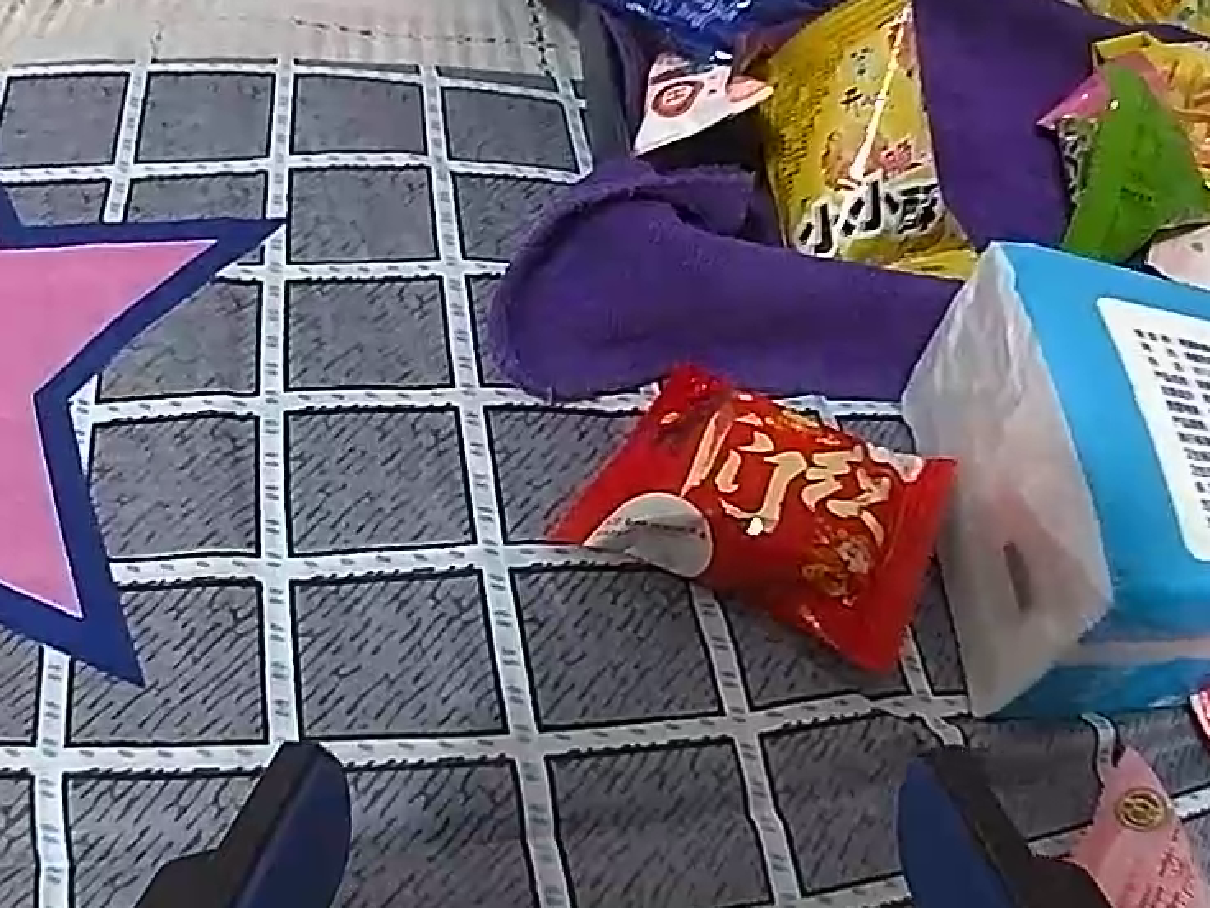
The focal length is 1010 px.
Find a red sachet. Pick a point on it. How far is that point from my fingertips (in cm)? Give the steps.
Where the fingertips would meet: at (619, 765), depth ≈ 13.1 cm
Red sachet: at (775, 518), depth ≈ 19.1 cm
Forward = object depth - fingertip depth = 19.1 - 13.1 = 6.0 cm
Right of the fingertips ≈ 2.9 cm
Down from the fingertips ≈ -3.1 cm
Distance = √(forward² + right² + down²) = √(6.0² + 2.9² + (-3.1)²) = 7.3 cm
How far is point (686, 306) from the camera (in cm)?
21.3
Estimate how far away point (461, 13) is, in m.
0.305
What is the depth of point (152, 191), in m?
0.228
